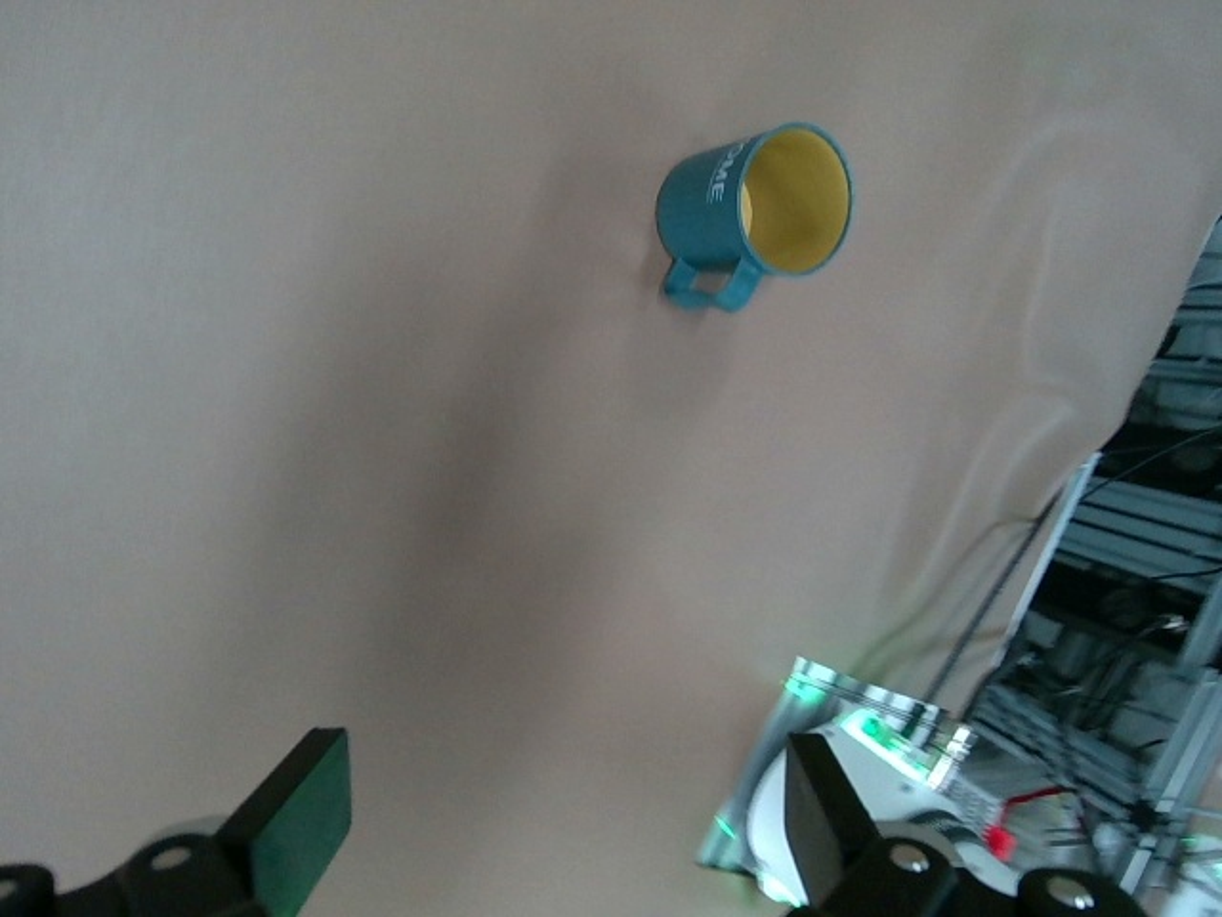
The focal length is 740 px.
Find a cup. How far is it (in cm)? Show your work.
Position in the image: (770, 230)
Endpoints: (667, 249), (850, 186)
Apparent size = √((850 − 667)² + (249 − 186)²) = 194 px
Physical size ≈ 11.1 cm
Distance from the camera = focal length × physical size ÷ apparent size = 740 × 11.1 ÷ 194 = 42.3 cm
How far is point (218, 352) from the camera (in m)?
0.38
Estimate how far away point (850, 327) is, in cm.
56.6
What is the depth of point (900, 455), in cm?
61.8
